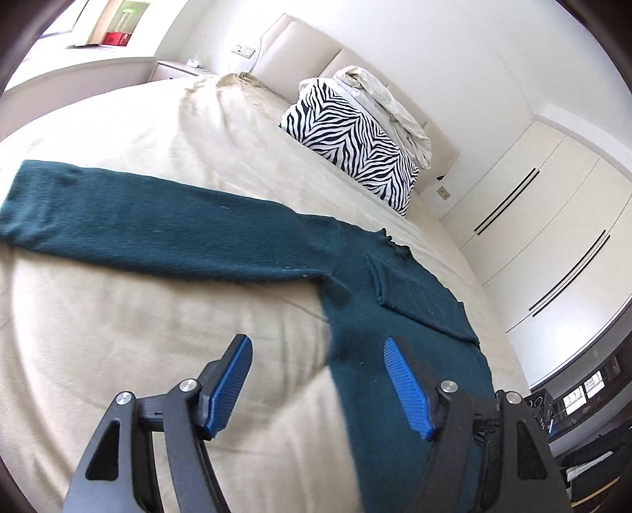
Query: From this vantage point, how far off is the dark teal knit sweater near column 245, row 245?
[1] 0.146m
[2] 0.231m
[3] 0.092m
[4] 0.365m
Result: 2
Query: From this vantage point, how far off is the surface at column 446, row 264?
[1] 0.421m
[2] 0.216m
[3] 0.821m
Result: 3
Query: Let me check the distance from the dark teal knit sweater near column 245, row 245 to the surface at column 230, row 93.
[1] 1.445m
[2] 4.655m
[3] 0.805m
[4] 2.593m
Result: 3
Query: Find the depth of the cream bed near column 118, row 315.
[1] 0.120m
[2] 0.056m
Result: 1
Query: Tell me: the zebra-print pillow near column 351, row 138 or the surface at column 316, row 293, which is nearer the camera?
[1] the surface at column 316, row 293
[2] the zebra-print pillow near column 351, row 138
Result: 1
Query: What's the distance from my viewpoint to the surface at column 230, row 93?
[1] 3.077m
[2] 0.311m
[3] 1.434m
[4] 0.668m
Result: 4
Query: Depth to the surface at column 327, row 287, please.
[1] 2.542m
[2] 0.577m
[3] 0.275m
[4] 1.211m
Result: 3
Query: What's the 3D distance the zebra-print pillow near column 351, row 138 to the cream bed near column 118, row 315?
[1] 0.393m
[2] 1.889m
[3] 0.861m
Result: 3
